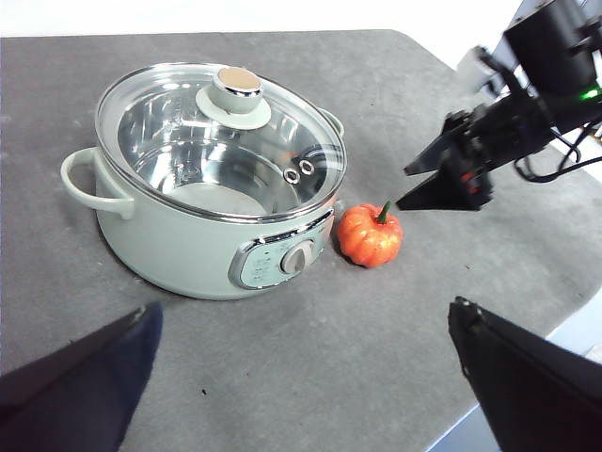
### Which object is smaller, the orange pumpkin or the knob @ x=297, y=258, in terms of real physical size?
The knob

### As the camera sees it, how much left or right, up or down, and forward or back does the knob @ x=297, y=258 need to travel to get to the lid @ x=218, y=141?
Left: 9 centimeters, up: 13 centimeters, forward: 9 centimeters

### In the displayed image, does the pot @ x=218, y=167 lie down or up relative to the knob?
Up

